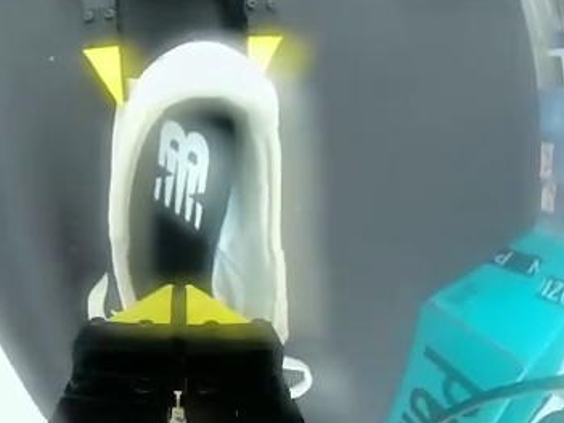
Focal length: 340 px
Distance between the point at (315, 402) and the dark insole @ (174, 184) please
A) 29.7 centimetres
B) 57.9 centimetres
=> A
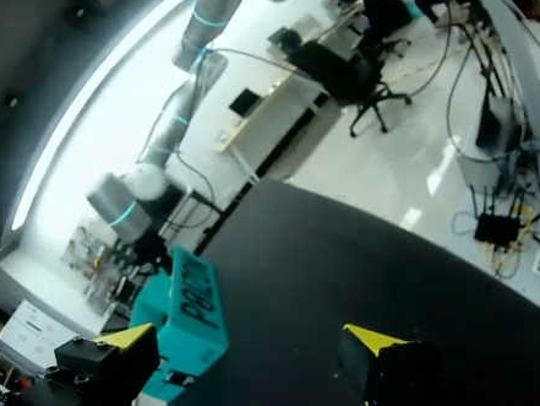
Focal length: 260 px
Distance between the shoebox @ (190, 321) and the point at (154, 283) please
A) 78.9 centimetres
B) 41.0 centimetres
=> B
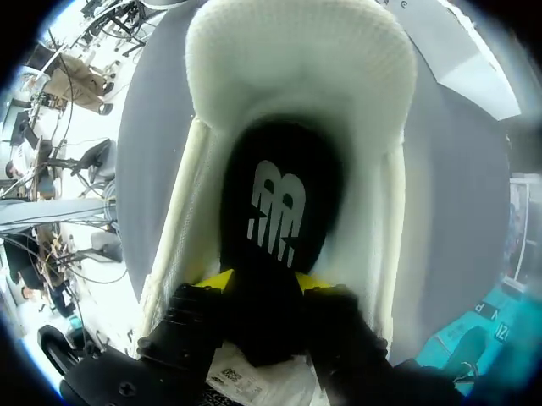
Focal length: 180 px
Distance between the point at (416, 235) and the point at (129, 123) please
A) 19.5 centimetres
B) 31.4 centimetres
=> B
